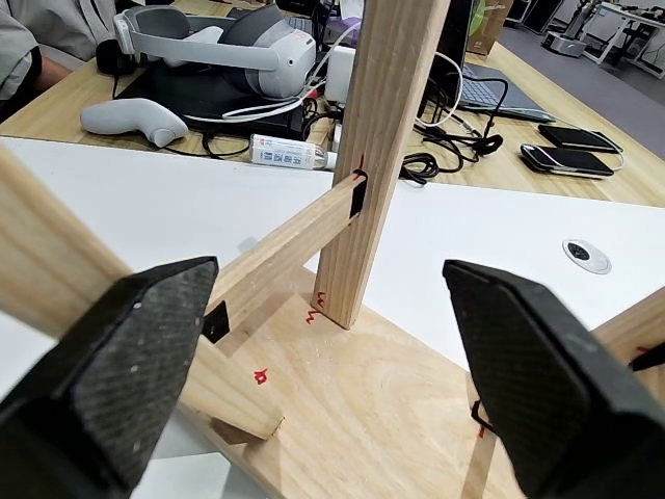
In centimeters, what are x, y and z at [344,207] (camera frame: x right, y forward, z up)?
(0.7, 15.8, 2.6)

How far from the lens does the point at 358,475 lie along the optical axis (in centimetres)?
17.2

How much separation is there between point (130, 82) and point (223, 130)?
218mm

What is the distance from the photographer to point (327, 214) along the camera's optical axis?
0.146 m

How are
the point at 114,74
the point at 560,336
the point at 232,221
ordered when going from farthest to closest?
the point at 114,74, the point at 232,221, the point at 560,336

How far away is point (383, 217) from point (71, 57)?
0.983m

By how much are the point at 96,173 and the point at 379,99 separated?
35.5 centimetres

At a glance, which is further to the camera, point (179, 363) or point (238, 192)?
point (238, 192)

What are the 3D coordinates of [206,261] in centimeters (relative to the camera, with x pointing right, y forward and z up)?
(-3.5, 8.8, -0.1)

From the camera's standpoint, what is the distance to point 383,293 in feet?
0.988

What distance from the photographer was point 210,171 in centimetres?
39.0

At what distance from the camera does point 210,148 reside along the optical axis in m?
0.435

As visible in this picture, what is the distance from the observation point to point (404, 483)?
17.1 cm

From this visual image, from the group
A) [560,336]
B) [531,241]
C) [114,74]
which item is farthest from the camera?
[114,74]

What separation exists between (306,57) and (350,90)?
39.4cm

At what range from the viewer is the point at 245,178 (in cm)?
39.2

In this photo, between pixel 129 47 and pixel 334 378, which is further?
pixel 129 47

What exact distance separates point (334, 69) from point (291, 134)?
143 millimetres

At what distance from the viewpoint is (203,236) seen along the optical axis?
1.039 ft

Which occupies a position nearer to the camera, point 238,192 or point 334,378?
point 334,378

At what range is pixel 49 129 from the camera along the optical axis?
40.4 centimetres

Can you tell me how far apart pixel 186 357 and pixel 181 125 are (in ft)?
1.368

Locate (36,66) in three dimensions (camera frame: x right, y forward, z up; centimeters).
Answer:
(-63.0, 65.8, 41.2)
